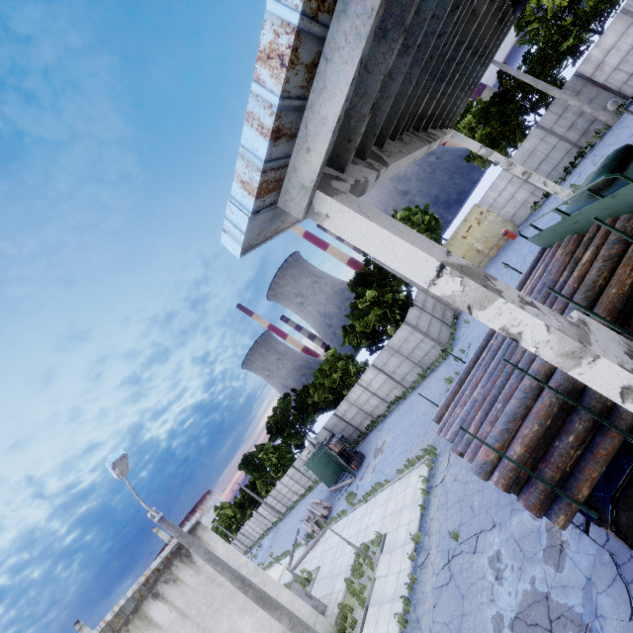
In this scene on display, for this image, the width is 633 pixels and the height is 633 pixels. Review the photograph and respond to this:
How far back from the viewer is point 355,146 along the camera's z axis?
3562 millimetres

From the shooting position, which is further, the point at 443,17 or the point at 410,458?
the point at 410,458

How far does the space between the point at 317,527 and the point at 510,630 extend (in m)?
20.9

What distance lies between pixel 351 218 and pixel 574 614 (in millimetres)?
8988

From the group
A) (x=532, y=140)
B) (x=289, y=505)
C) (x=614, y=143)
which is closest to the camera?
(x=614, y=143)

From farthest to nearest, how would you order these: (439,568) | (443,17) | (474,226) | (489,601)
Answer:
(474,226) → (439,568) → (489,601) → (443,17)

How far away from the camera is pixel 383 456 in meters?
22.7

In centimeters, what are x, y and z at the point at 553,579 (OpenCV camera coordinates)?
(529, 586, 706)

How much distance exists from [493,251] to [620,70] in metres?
12.6

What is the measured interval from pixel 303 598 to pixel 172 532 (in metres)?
11.1

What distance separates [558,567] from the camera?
711cm

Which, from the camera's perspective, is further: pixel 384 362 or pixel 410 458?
pixel 384 362

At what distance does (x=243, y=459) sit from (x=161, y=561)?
143 feet

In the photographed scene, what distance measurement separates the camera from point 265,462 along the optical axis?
47.1 meters

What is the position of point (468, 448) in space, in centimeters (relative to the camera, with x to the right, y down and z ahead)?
(308, 268, 643)

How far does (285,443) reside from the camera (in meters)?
52.5

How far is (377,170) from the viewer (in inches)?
173

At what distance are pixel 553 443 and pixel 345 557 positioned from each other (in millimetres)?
17452

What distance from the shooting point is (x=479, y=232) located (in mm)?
26562

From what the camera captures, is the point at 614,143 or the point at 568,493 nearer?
the point at 568,493

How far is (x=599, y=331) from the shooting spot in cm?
314

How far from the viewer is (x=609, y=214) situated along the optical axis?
21.0 ft

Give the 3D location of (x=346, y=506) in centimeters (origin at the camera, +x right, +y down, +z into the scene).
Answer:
(225, 1420, 2361)
